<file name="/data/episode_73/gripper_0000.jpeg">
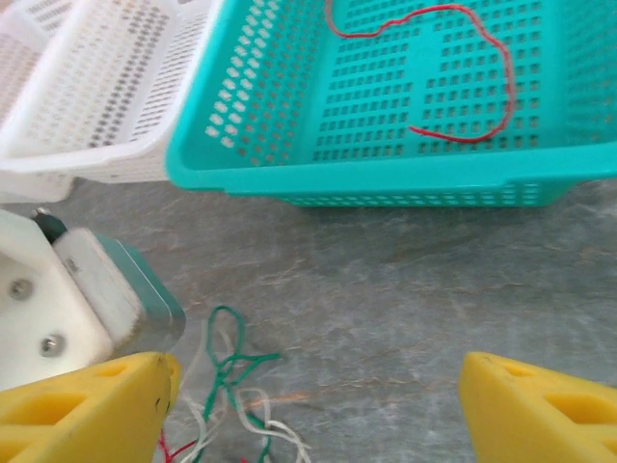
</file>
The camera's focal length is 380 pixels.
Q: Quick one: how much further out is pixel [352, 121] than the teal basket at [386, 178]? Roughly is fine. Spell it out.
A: sixteen centimetres
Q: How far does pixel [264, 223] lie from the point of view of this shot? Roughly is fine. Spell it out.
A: thirty-two centimetres
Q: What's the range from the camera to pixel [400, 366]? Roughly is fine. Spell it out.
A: twenty-three centimetres
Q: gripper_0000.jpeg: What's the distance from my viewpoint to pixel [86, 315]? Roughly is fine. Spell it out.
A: ten centimetres
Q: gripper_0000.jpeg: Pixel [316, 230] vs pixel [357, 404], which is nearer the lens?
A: pixel [357, 404]
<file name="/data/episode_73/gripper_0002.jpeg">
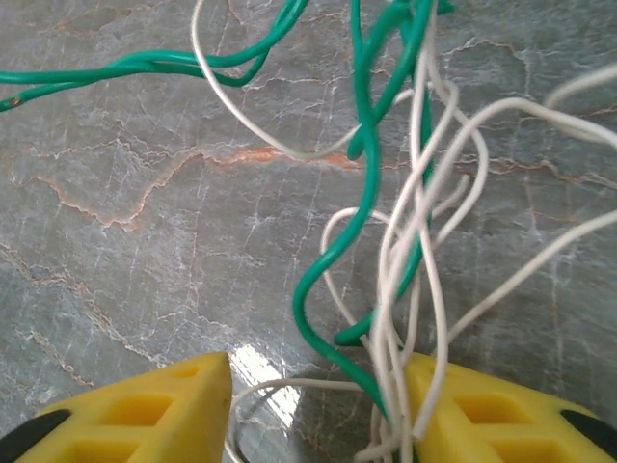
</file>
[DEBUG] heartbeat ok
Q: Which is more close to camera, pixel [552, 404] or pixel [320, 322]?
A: pixel [552, 404]
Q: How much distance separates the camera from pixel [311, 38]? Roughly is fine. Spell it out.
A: fourteen centimetres
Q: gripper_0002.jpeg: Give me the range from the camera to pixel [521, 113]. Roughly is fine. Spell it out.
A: ten centimetres
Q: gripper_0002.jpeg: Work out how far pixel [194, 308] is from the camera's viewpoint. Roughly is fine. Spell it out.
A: thirteen centimetres
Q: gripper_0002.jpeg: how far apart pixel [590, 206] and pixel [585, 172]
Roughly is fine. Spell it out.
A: one centimetre
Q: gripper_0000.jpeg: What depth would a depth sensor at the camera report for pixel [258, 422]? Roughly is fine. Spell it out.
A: twenty-six centimetres
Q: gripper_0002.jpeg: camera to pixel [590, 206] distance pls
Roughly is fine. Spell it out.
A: nine centimetres
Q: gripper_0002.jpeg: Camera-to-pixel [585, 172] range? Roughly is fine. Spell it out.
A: nine centimetres
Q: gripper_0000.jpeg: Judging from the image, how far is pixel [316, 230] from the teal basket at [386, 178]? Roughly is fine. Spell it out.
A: fourteen centimetres
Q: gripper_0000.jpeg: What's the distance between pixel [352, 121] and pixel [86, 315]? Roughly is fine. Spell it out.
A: twenty-seven centimetres
